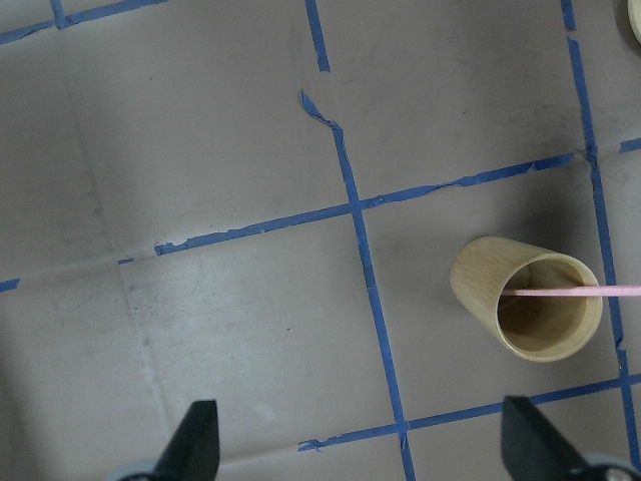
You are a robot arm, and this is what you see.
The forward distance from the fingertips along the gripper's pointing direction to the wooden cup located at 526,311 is 27.2 centimetres.
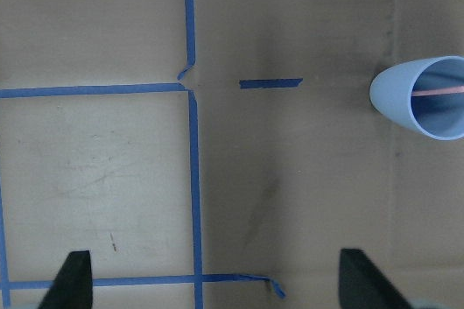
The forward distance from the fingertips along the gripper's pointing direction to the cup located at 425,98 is 30.5 centimetres.
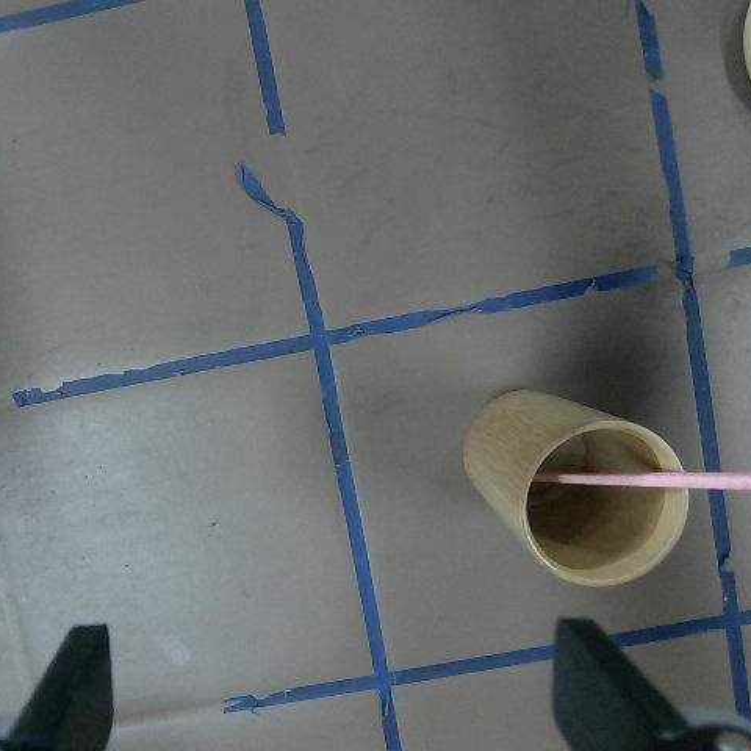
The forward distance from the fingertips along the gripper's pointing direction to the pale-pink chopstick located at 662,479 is 19.0 centimetres.
